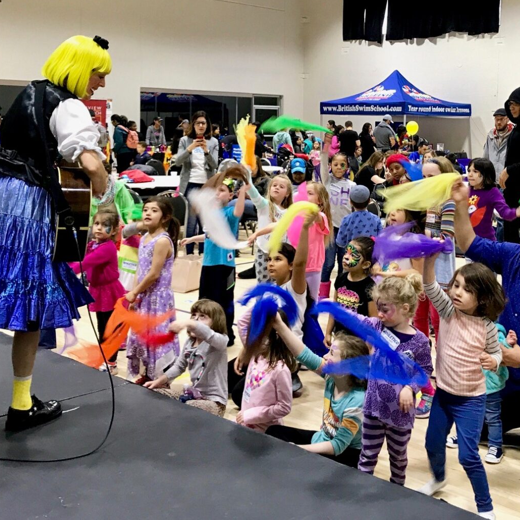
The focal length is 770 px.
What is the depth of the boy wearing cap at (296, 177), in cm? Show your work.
Edge pixels: (298, 157), (296, 192)
Actual size ≈ 26.1 cm
Size in pixels = √((298 − 296)² + (192 − 157)²) = 35 px
Distance from the camera = focal length × actual size / size in pixels = 770 × 26.1 / 35 = 574.2 cm
